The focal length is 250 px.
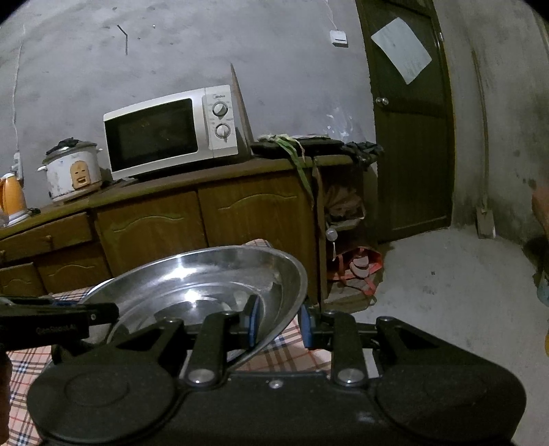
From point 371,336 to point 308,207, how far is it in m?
0.796

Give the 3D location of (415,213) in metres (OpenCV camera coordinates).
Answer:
(1.017, -0.190, 1.673)

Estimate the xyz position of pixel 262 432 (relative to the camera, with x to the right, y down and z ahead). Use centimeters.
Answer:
(-0.3, 3.7, 3.9)

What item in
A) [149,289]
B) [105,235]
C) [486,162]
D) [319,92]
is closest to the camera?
[149,289]

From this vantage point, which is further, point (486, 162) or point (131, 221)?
point (486, 162)

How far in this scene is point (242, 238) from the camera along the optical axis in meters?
0.848

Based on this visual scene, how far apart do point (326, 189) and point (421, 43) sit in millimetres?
1563

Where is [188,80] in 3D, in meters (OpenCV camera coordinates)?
(-0.431, -0.784, 1.027)

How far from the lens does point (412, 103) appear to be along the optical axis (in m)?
1.373

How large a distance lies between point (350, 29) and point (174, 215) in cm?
141.3

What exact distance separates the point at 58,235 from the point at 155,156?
46.7 centimetres

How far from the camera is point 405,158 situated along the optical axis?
1488 millimetres

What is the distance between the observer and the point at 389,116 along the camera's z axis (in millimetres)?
1357

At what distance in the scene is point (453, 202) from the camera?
1.745 metres

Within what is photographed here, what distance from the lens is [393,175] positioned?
1.508 metres

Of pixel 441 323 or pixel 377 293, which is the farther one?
pixel 377 293

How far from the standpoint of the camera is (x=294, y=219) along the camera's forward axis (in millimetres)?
865

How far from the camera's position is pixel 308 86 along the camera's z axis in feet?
3.808

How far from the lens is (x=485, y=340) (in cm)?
74.8

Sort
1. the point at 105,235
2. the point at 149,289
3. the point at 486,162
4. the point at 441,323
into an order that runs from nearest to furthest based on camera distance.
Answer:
the point at 149,289, the point at 105,235, the point at 441,323, the point at 486,162

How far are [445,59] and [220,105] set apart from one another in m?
1.891

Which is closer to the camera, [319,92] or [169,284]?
[169,284]

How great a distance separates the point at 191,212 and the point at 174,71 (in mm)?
812
